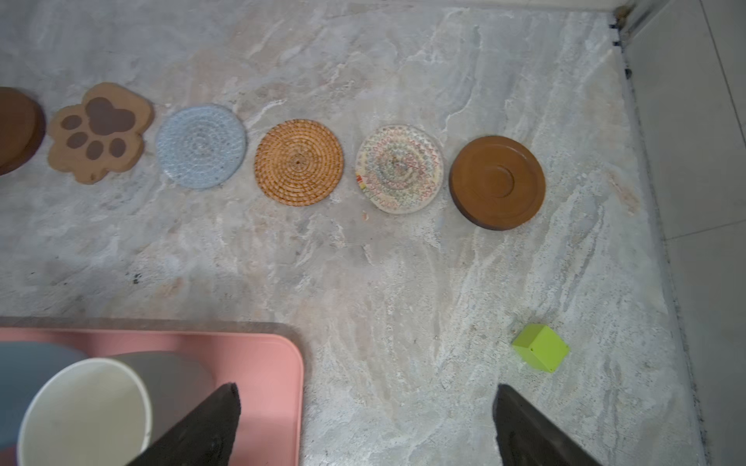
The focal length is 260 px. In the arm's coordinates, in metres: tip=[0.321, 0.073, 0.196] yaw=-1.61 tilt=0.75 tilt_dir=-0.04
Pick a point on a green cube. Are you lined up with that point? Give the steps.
Green cube: at (540, 353)
Spot straight below the gripper: (361, 352)
Error right in the image ≈ 0.170 m
Error up in the image ≈ 0.004 m
Image right, in the arm's axes = (cos(yaw), sin(yaw)) = (cos(-1.61), sin(-1.61)) = (-0.039, -0.999)
Image up, in the arm's axes = (-sin(yaw), cos(yaw)) = (0.999, -0.039)
Move = error right * image right + error up * image up = 0.170 * (-0.039, -0.999) + 0.004 * (0.999, -0.039) = (-0.003, -0.170) m
Target = tip + move = (0.321, 0.073) + (-0.003, -0.170) = (0.318, -0.097) m
Length of the move = sqrt((-0.003)^2 + (-0.170)^2) = 0.170 m
Lined up (within 0.02 m)? 0.170 >= 0.02, so no
